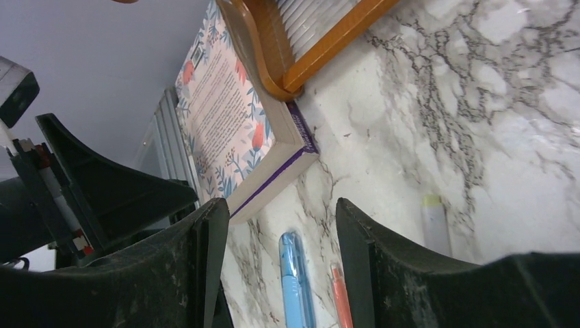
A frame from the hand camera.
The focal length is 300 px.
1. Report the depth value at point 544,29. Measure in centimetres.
15.0
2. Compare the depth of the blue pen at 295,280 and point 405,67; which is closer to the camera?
point 405,67
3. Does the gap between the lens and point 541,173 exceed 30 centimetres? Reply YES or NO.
NO
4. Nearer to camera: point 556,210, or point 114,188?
point 556,210
